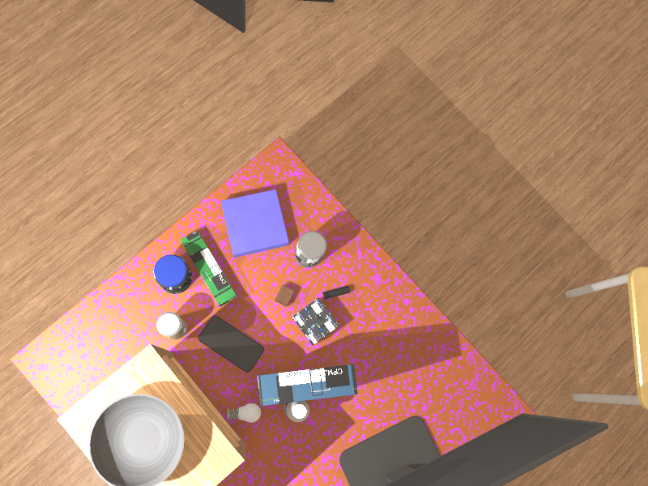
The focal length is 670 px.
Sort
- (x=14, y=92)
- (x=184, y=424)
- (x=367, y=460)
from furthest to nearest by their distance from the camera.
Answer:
(x=14, y=92) → (x=367, y=460) → (x=184, y=424)

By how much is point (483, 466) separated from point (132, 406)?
0.64m

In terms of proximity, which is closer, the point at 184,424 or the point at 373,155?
the point at 184,424

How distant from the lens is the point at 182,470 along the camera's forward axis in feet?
3.97

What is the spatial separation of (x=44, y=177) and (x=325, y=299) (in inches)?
52.81

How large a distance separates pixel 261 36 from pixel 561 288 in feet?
4.94

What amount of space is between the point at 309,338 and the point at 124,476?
529 mm

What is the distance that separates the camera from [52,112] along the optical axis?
8.064 feet

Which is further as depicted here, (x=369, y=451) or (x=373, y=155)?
(x=373, y=155)

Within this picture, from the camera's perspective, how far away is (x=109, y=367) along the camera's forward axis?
1531mm

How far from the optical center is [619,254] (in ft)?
8.48

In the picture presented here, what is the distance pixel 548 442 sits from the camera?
1165 mm

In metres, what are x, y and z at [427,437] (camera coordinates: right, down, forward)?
(0.242, 0.456, 1.565)

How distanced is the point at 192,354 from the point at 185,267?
0.712ft

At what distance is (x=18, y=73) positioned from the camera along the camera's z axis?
247.3 cm

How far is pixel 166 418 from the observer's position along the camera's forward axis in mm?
1208

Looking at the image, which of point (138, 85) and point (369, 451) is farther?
point (138, 85)

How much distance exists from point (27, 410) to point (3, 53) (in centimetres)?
130.3

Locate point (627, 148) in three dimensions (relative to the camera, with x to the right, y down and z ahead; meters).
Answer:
(1.215, -0.378, 2.680)

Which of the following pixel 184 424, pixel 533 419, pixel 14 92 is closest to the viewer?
pixel 184 424

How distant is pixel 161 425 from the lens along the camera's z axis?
1.22 m

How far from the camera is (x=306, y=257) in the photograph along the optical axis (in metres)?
1.51

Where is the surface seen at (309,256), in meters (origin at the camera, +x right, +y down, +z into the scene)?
(-0.032, 0.030, 1.508)
